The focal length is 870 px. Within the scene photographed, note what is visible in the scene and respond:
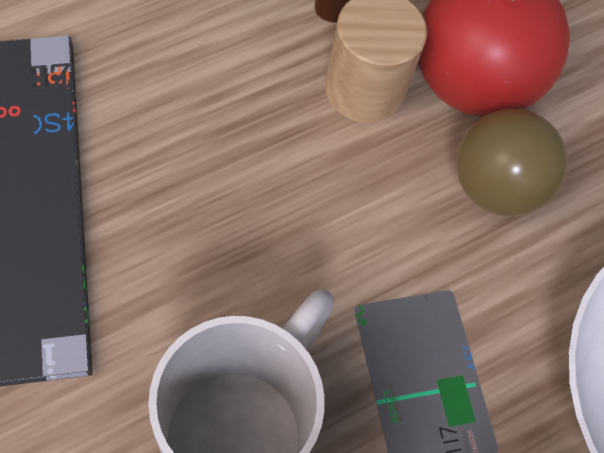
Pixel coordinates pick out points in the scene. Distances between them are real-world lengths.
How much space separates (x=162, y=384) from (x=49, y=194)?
0.488 feet

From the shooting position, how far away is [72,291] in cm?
43.3

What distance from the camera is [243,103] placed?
497 mm

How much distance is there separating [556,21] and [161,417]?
0.920 feet

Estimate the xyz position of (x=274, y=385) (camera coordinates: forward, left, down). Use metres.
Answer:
(0.425, 0.014, 0.078)

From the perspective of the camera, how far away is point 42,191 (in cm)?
45.3

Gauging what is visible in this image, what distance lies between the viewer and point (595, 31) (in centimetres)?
53.9

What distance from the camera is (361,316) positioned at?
45.2 cm

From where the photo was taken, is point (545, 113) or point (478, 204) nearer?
point (478, 204)

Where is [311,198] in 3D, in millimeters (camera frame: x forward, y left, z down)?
(477, -5, -15)

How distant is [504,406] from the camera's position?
44.1cm

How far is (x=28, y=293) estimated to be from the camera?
43.0cm

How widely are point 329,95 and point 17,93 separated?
17.4cm

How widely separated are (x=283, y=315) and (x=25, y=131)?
0.564ft

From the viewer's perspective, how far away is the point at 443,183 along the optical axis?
19.21 inches

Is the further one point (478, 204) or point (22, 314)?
point (478, 204)
